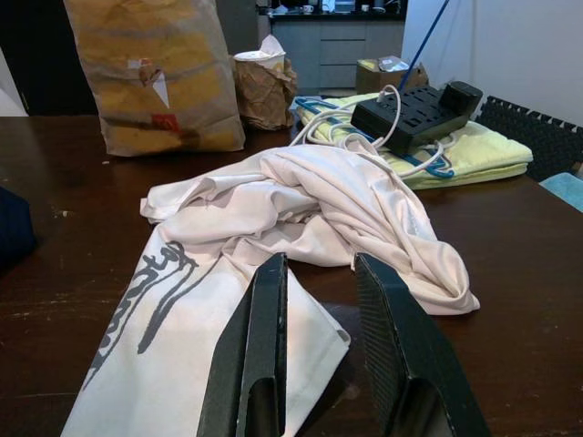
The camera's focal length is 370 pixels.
**pixel (537, 300) further than 4.9 inches from cam**
yes

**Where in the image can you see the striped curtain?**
no striped curtain in this image

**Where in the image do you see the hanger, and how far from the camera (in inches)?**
no hanger in view

**Which is closer: pixel (65, 261), pixel (436, 410)?**
pixel (436, 410)

